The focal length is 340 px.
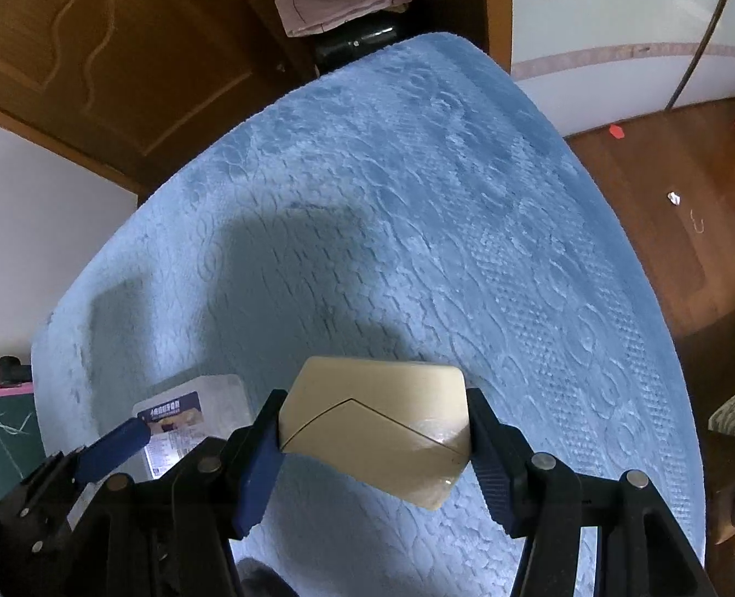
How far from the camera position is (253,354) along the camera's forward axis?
0.606 feet

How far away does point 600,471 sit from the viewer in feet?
0.39

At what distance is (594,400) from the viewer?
12.8 centimetres

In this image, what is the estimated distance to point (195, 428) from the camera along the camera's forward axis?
15.2 centimetres

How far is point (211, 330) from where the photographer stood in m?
0.20

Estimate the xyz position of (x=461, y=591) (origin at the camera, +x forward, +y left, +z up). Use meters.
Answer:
(0.127, -0.050, -0.160)

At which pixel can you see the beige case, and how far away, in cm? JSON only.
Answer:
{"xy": [375, 434], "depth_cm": 9.4}

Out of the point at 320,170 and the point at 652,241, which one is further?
the point at 652,241

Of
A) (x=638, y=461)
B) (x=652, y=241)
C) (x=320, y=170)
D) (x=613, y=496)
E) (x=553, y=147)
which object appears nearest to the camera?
(x=613, y=496)

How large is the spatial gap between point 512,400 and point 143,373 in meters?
0.25

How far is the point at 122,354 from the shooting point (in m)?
0.23

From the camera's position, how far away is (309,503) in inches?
6.35

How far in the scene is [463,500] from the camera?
0.14 meters

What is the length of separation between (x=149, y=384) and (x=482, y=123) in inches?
11.14

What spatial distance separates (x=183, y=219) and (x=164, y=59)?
0.96m

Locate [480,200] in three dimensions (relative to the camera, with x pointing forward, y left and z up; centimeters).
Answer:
(16.0, -5.7, 5.0)

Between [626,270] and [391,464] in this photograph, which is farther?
[626,270]

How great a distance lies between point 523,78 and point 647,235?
0.54m
